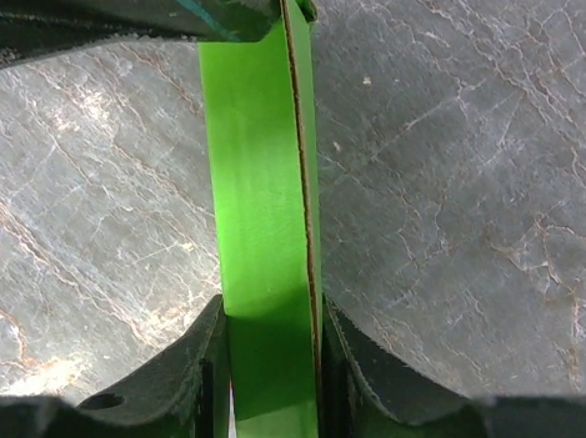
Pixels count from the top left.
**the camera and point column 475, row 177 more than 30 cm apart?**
no

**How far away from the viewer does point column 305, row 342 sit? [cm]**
12.0 cm

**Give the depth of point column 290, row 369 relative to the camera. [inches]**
4.8 in

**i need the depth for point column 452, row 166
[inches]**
7.4 in

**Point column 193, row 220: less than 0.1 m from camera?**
no

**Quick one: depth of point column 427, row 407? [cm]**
6.8 cm

